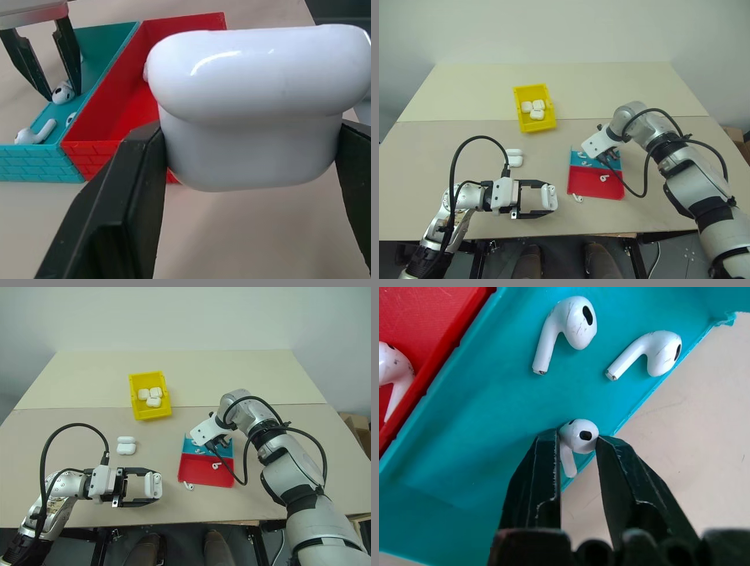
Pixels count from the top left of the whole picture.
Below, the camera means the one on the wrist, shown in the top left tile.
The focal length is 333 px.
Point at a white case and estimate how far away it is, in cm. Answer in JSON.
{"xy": [256, 104], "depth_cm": 7.2}
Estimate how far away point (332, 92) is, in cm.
7.1
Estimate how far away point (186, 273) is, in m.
0.144
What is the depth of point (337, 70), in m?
0.070
